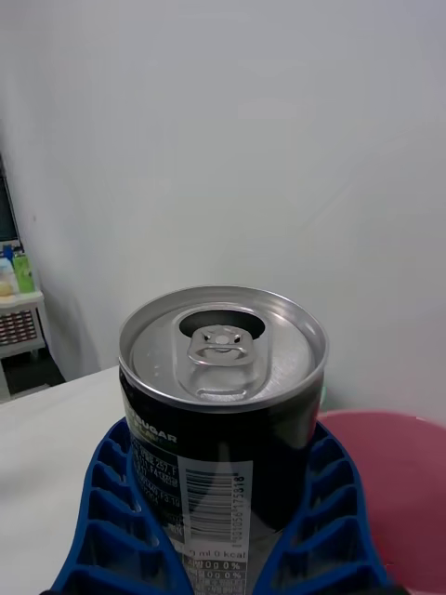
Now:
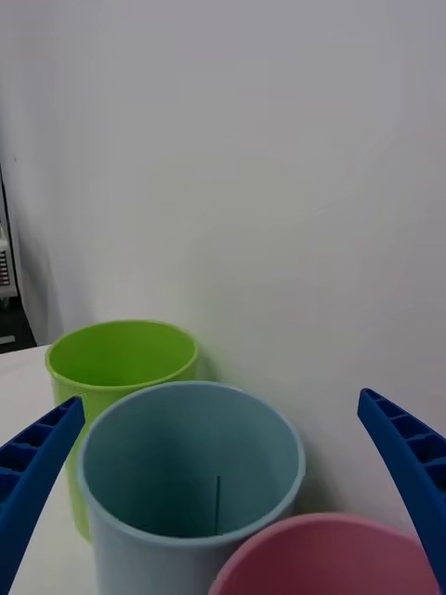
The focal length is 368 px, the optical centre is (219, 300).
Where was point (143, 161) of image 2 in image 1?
[164, 202]
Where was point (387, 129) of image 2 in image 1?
[337, 156]
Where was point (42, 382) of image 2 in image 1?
[98, 402]
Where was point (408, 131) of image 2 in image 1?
[349, 155]
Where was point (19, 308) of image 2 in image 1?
[48, 357]
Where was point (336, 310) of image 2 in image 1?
[328, 281]
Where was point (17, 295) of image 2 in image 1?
[45, 346]
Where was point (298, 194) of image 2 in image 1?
[288, 206]
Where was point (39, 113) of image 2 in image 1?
[58, 178]
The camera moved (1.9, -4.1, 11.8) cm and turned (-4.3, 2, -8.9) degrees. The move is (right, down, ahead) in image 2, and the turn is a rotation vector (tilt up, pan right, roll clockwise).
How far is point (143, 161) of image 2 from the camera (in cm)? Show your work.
Match in image 1: (164, 202)
Lens distortion: small
Without the rotation = (164, 202) rotated by (4.3, -2, 8.9) degrees = (168, 163)
Shift in x = 168 - 143 = 25 px
Pixels from centre = 168 - 219 = -51 px
Depth = (focal length · move right - pixels from centre · move ahead) / shift = (368 · 1.9 - (-51) · 11.8) / 25 = (699.2 - (-601.8)) / 25 = 1301 / 25 = 52.0 cm
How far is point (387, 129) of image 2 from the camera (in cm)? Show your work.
Match in image 1: (337, 156)
Lens distortion: small
Without the rotation = (337, 156) rotated by (4.3, -2, 8.9) degrees = (350, 145)
Shift in x = 350 - 387 = -37 px
Pixels from centre = 350 - 219 = 131 px
Depth = (focal length · move right - pixels from centre · move ahead) / shift = (368 · 1.9 - 131 · 11.8) / (-37) = (699.2 - 1545.8) / (-37) = -846.6 / (-37) = 22.9 cm
